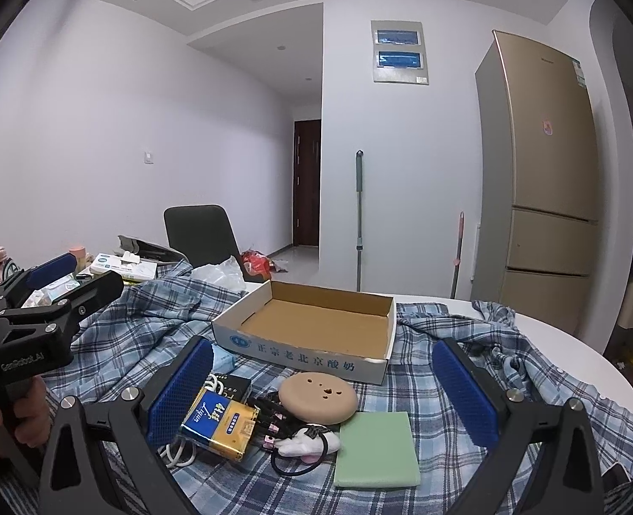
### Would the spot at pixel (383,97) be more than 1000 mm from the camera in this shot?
yes

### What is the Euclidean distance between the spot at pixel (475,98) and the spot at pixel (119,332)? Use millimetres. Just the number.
1791

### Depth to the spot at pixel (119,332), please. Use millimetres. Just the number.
327

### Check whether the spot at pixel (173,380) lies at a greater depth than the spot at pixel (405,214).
no

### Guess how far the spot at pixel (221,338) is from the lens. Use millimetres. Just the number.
336

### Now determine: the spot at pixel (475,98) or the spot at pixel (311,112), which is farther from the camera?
spot at pixel (311,112)

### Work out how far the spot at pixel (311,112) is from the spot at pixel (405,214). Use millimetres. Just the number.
3530

